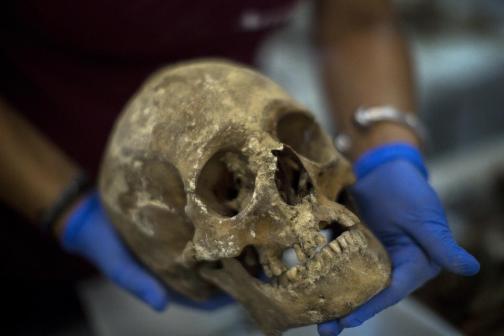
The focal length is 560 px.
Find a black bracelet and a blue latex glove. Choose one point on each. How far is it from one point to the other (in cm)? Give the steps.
Black bracelet: at (63, 202), depth: about 47.9 cm
Blue latex glove: at (118, 258), depth: about 44.9 cm
Gap in the image plane: about 6.9 cm
Depth gap = 47.9 - 44.9 = 3.0 cm
Distance = sqrt(gap in the image plane^2 + depth gap^2) = sqrt(6.9^2 + 3.0^2) = 7.5 cm
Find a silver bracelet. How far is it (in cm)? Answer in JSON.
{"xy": [378, 116], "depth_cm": 47.7}
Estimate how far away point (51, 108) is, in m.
0.521
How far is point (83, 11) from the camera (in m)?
0.460
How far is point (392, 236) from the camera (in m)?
0.400
